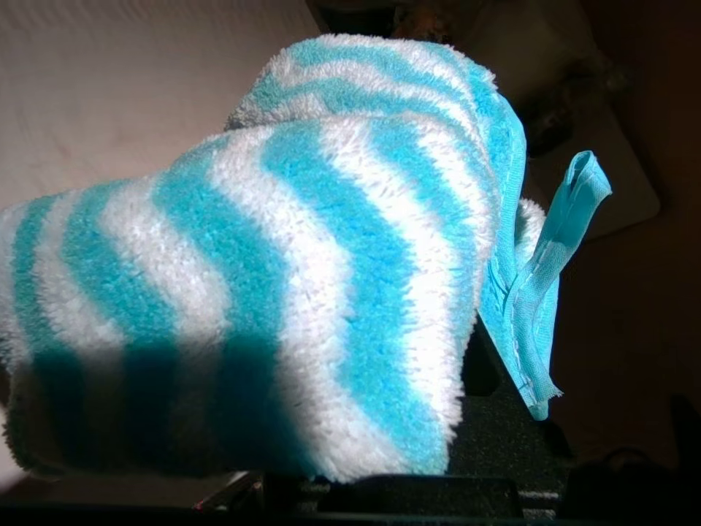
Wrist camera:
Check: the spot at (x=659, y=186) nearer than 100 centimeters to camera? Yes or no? yes
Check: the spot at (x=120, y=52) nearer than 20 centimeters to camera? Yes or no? no
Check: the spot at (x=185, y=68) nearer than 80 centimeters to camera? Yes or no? yes
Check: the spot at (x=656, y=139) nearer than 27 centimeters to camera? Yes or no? no
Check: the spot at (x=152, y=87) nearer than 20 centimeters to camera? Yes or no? no
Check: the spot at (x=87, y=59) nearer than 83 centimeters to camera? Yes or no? yes
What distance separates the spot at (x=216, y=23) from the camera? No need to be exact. 55 centimeters
